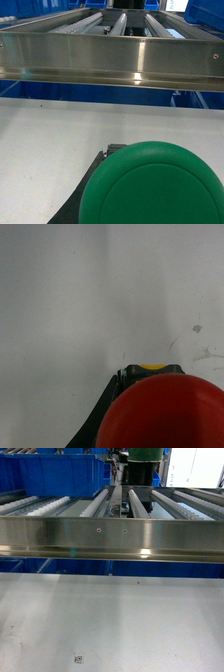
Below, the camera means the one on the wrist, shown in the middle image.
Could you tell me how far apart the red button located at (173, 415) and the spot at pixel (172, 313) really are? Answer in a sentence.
Between the red button located at (173, 415) and the spot at pixel (172, 313), the distance is 7.8 centimetres.

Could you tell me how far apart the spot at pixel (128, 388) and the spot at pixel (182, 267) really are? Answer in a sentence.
Between the spot at pixel (128, 388) and the spot at pixel (182, 267), the distance is 9.9 centimetres.

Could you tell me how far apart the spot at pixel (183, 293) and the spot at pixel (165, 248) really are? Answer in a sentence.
Between the spot at pixel (183, 293) and the spot at pixel (165, 248), the distance is 3.5 centimetres.

